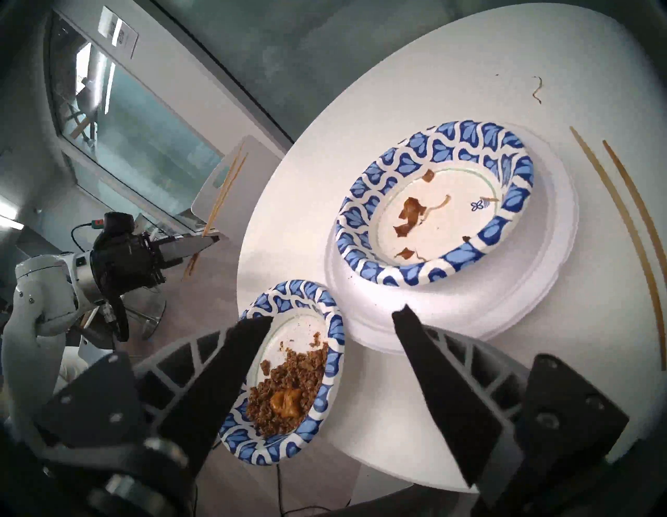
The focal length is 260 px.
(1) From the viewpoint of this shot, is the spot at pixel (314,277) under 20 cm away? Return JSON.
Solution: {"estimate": false}
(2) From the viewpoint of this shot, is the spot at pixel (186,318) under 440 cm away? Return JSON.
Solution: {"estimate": true}
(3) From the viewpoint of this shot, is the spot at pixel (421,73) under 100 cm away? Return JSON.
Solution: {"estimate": true}
